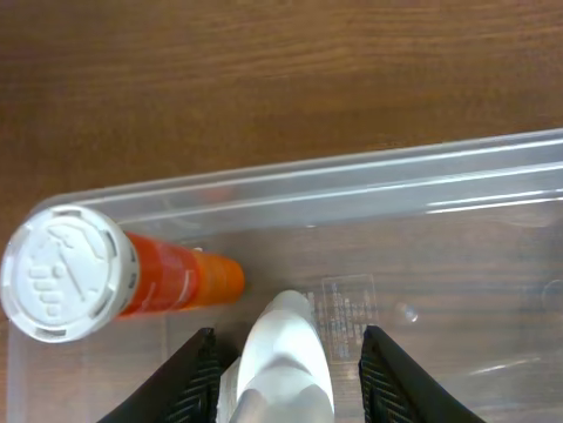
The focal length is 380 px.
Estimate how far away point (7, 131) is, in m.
0.27
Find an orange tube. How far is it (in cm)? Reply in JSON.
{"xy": [189, 280], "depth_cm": 14.2}
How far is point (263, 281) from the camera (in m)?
0.23
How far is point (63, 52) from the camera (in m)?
0.27
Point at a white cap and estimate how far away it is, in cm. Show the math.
Position in the image: (69, 270)
Endpoints: (15, 324), (115, 224)
Apparent size = √((115 − 15)² + (324 − 224)²) = 141 px
Physical size ≈ 3.5 cm
Distance = focal length × physical size / apparent size = 380 × 3.5 / 141 = 9.4 cm
